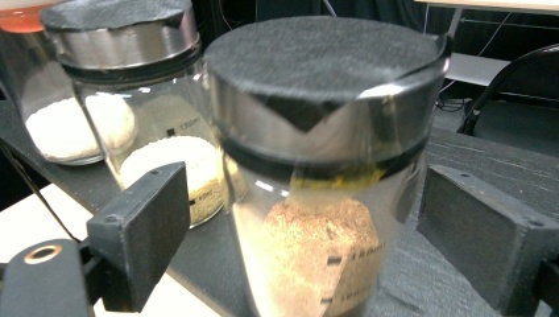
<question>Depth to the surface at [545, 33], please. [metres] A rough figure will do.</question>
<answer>That's 1.43 metres.</answer>
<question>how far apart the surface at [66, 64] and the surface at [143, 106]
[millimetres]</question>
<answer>Close to 29 millimetres.</answer>
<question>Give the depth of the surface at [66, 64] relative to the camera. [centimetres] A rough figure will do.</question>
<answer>Somewhere near 10 centimetres.</answer>
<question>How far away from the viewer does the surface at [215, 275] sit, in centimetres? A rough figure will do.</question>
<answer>It's 14 centimetres away.</answer>
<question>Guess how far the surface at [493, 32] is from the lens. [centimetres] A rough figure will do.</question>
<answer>It's roughly 154 centimetres from the lens.</answer>
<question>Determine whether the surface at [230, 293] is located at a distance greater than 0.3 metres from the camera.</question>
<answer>no</answer>
